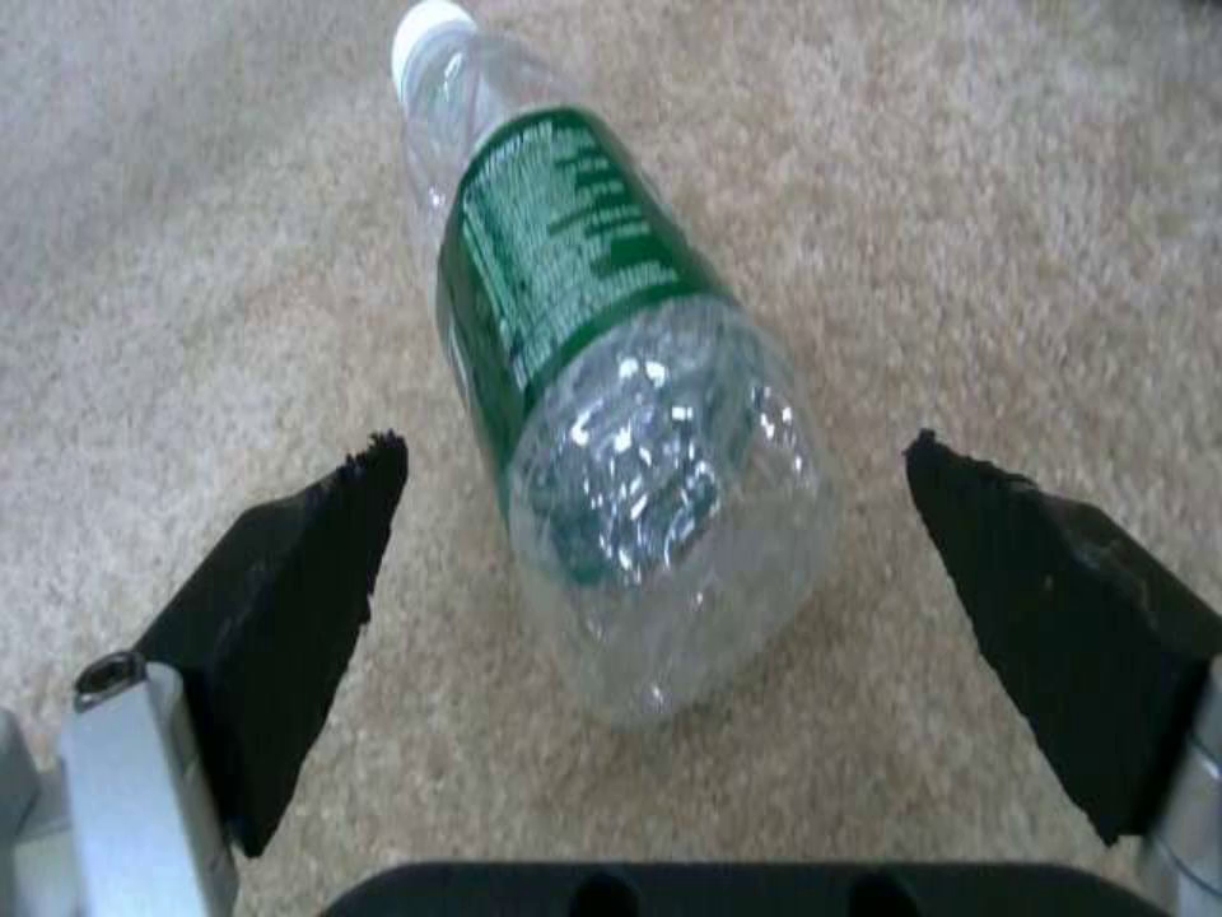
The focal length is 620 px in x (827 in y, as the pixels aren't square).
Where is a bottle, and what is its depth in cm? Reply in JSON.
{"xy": [647, 431], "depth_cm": 10.3}
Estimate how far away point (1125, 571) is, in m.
0.08
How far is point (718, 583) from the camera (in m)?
0.11
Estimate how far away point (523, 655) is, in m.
0.15
